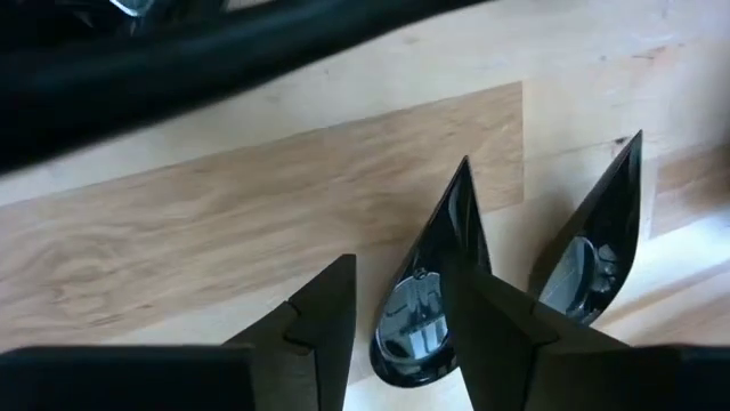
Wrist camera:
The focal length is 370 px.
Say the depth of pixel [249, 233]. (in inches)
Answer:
4.6 inches.
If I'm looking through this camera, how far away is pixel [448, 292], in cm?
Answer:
Around 9.9 centimetres.
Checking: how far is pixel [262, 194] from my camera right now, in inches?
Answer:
4.5 inches or so.
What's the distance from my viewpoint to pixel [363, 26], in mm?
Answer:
Estimated at 108 millimetres.
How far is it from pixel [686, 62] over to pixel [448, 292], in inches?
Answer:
Roughly 5.8 inches.
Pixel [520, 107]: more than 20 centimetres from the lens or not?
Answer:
No
